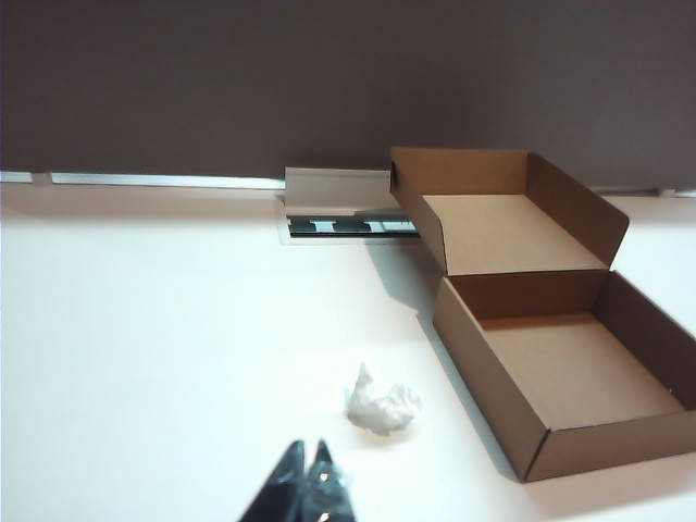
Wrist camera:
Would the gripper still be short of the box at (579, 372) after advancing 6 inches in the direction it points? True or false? True.
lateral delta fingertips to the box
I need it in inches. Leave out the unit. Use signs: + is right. +9
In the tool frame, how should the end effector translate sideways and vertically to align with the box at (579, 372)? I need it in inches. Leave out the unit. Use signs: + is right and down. [+9, +10]
